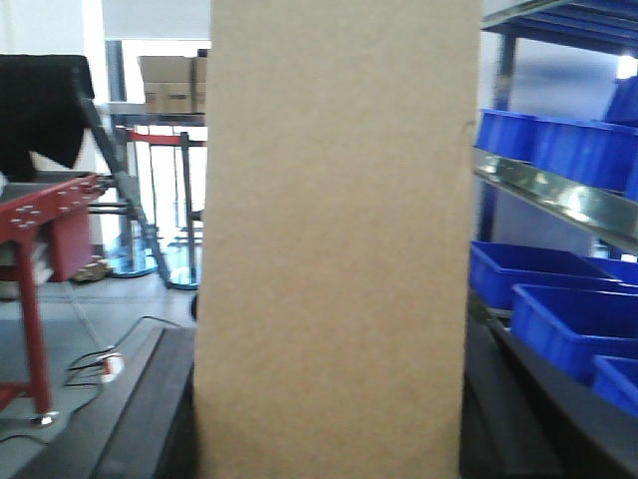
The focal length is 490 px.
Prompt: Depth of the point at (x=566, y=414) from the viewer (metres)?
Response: 0.073 m

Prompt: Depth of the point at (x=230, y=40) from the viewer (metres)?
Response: 0.084 m

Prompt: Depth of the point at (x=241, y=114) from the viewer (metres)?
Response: 0.084 m

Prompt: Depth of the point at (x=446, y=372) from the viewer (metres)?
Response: 0.084 m

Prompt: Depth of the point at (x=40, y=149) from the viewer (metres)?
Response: 1.752 m

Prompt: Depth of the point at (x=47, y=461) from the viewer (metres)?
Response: 0.067 m

